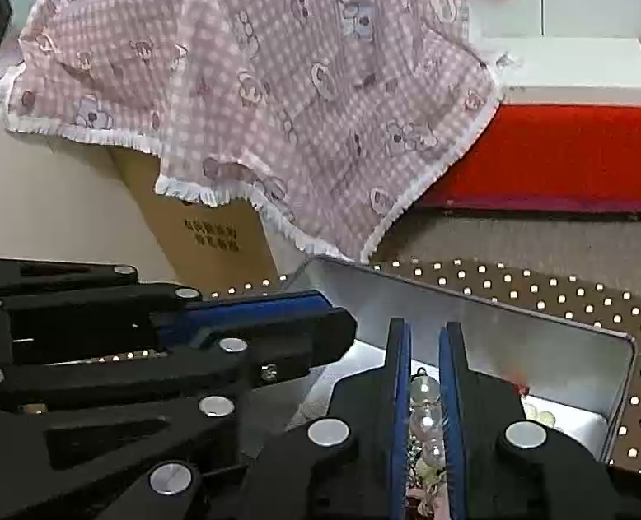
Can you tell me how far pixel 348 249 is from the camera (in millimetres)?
979

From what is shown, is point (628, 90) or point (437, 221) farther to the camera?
point (437, 221)

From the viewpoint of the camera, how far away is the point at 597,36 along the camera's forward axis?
3.628 feet

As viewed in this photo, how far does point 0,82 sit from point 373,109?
76.4 cm

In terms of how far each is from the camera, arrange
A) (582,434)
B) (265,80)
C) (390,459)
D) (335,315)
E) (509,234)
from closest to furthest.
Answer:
(390,459), (335,315), (582,434), (265,80), (509,234)

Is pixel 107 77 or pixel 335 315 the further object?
pixel 107 77

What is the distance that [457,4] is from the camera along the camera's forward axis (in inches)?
38.95

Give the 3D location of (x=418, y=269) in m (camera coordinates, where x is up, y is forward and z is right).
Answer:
(-0.006, 0.294, 0.057)

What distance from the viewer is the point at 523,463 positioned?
0.234 ft

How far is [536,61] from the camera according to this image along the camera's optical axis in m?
1.068

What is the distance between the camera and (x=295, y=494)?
6.9cm

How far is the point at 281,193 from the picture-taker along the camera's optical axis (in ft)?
2.579

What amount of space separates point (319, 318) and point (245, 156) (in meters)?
0.631

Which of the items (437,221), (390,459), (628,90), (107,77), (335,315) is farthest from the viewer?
(437,221)

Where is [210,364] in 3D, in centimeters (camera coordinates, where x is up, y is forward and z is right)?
(-2.5, 11.7, -2.7)

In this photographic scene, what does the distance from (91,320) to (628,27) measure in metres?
1.401

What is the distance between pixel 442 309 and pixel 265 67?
630mm

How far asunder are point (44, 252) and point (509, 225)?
3.610 ft

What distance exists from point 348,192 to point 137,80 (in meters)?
0.454

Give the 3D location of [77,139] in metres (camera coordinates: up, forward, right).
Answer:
(0.216, 0.890, -0.482)

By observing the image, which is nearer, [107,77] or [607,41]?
[107,77]

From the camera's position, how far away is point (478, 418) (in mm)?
84

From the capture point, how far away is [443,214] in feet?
4.422
